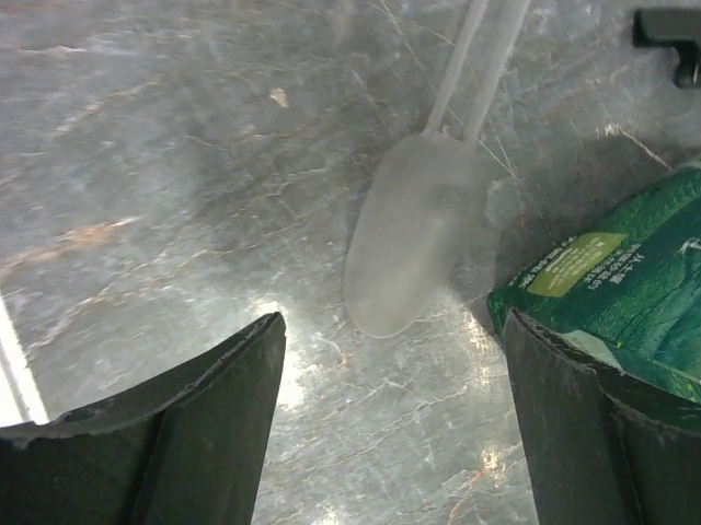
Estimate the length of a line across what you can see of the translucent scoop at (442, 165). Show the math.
True span ≈ 5.8 cm
Edges: (393, 147), (486, 182)
Span in the image = √((486 − 393)² + (182 − 147)²) = 99 px
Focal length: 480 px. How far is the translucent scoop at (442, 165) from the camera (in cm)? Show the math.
Distance = focal length × true span / span in the image = 480 × 5.8 / 99 = 28.1 cm
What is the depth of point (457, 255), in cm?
28.0
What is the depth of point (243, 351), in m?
0.11
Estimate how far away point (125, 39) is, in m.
0.21
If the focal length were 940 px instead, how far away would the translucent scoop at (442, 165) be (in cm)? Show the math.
Distance = focal length × true span / span in the image = 940 × 5.8 / 99 = 55.1 cm
